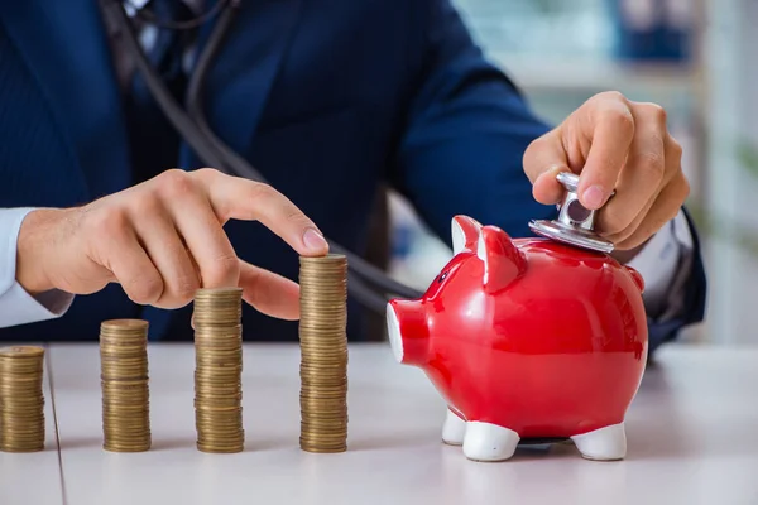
**distance the stack of gold coin at 322,352 and the stethoscope chest piece at 572,221
In cm, please.**
15.2

**Estimate, in the real 3D scene, the distance from the surface at 487,429 to the red piggy bank at 526,342. In cm, please.**
5.2

**The red piggy bank is how far from the camera? In cm, please.**
78.1

**Find the distance between the surface at 613,381 and the surface at 596,424. In cm, please.**
2.5

